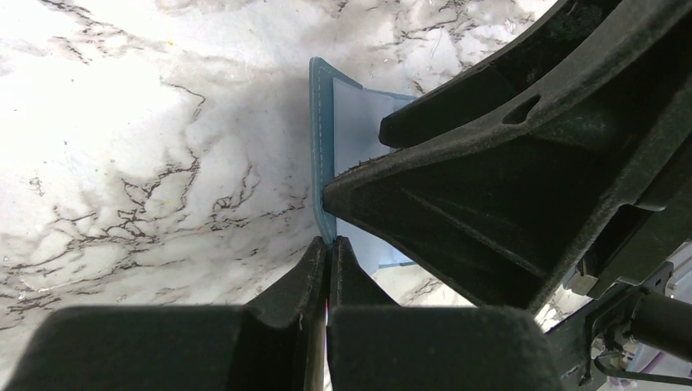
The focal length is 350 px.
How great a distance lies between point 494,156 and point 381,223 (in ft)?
0.159

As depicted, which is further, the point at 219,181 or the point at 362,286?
the point at 219,181

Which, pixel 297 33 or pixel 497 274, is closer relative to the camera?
pixel 497 274

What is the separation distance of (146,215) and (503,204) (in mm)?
139

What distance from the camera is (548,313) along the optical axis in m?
0.336

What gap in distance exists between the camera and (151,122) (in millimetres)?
144

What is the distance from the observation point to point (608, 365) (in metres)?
0.411

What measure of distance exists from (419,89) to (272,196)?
0.354ft

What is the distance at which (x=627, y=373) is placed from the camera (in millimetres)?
423

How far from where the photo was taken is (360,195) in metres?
0.126

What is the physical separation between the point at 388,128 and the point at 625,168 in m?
0.116

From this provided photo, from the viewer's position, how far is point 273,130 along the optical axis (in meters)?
0.170

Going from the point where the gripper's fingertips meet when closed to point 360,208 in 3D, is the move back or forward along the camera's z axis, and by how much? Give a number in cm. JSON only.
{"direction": "back", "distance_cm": 1.9}

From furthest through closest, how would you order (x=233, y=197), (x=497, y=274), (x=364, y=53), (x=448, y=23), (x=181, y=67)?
(x=448, y=23)
(x=364, y=53)
(x=233, y=197)
(x=181, y=67)
(x=497, y=274)

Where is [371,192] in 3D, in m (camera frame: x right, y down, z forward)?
(0.008, -0.002, 0.123)

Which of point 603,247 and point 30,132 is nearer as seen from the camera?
point 603,247

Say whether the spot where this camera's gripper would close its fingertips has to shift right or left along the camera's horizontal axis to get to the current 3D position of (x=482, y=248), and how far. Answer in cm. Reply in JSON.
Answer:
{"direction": "right", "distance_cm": 5.0}

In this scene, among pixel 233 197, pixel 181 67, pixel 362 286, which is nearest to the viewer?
pixel 362 286

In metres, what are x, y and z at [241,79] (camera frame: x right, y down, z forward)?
(-0.048, -0.054, 0.158)

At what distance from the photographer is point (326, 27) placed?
0.174m

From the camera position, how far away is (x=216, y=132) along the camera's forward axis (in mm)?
157

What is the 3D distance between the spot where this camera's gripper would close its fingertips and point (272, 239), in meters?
0.044

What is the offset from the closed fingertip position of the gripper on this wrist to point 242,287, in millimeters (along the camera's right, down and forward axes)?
(-46, 25, 28)

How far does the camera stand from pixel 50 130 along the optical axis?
128 millimetres

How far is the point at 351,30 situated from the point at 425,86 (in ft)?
0.189

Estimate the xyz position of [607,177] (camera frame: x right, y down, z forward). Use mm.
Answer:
(55, -5, 75)

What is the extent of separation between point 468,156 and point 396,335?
2.96 inches
